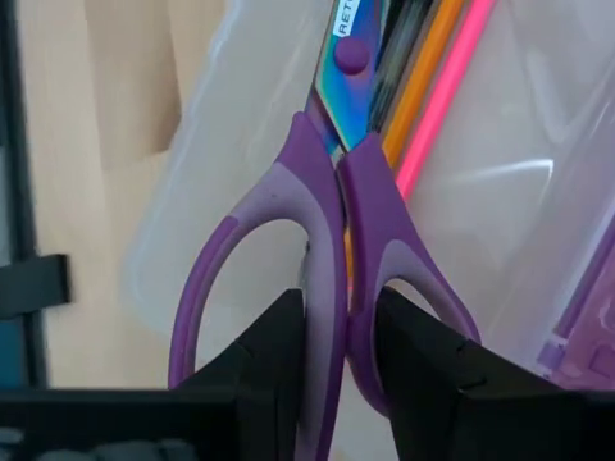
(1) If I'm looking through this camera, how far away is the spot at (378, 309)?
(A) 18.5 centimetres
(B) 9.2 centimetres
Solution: (B)
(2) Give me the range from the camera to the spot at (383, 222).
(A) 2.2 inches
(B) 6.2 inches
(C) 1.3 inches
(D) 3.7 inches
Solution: (D)
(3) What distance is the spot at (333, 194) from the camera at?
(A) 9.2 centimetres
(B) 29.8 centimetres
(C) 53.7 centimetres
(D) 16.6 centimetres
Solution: (A)
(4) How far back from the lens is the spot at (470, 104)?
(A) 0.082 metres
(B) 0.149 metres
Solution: (B)
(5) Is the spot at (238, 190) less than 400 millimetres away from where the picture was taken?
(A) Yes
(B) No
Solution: (A)
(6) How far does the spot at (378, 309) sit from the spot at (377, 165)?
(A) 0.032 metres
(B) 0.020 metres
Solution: (A)
